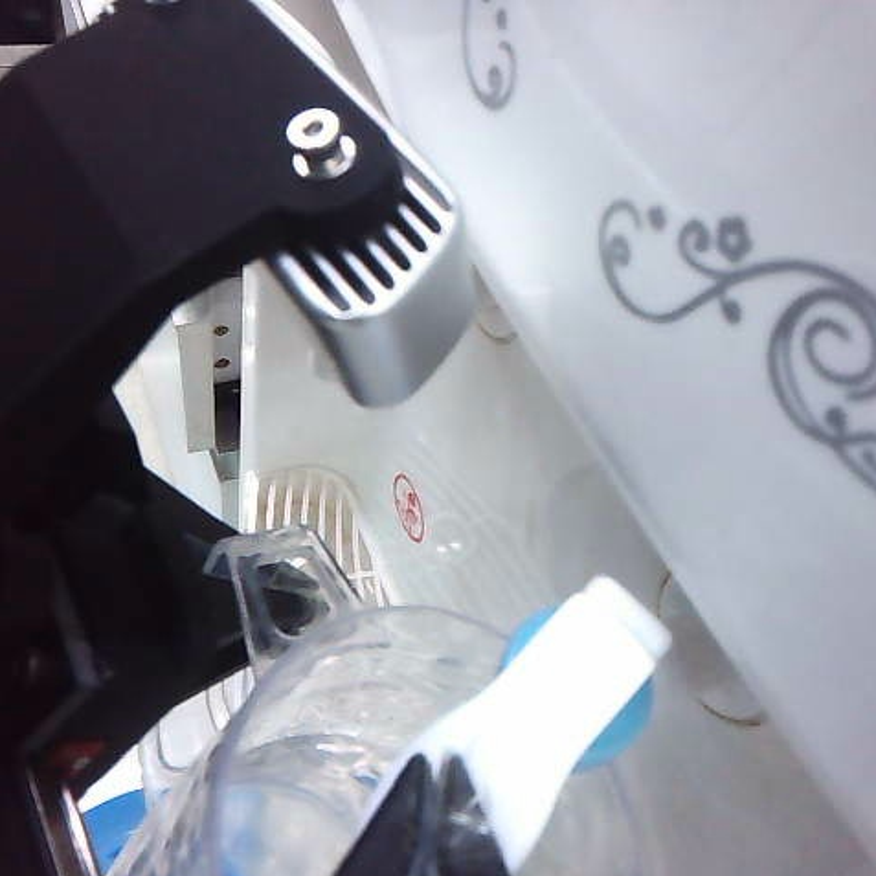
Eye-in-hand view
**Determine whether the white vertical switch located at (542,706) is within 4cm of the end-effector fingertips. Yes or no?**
yes

